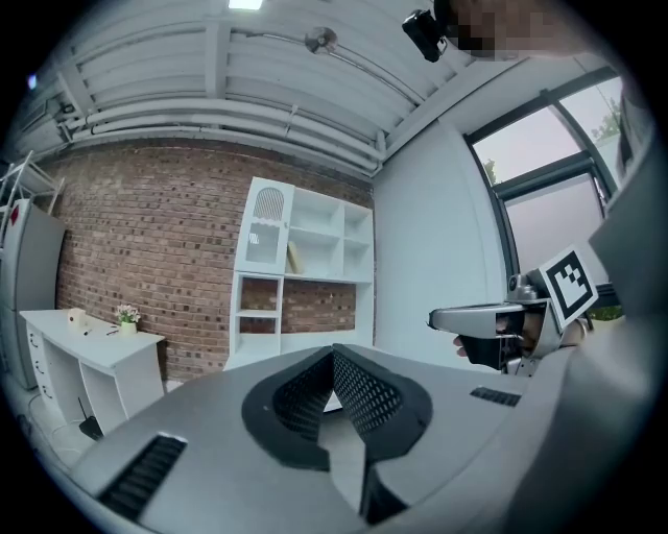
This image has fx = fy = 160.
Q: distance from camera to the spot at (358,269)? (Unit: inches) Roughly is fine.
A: Around 55in
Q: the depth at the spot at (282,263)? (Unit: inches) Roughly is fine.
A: Around 38in
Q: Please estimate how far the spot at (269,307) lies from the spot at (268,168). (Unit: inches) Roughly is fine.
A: Around 50in
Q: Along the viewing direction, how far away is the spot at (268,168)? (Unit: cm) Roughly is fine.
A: Around 130cm
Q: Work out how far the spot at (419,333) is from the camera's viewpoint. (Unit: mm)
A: Around 1175mm
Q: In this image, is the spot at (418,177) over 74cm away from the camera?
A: Yep
